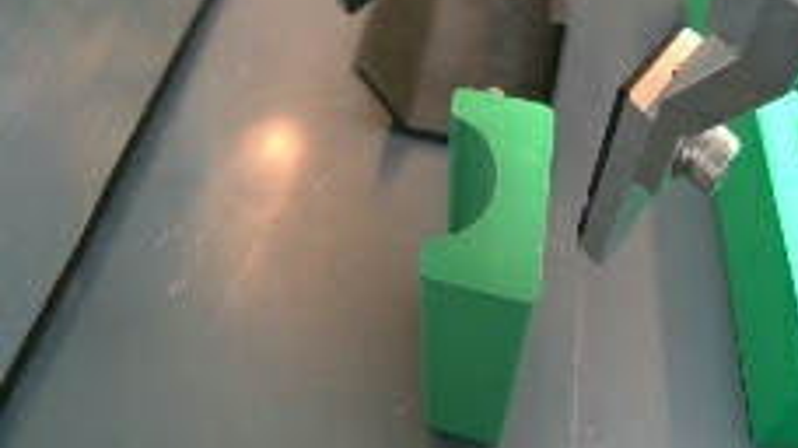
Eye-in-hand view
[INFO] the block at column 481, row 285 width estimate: 3.6 cm
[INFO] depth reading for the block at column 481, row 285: 15.9 cm
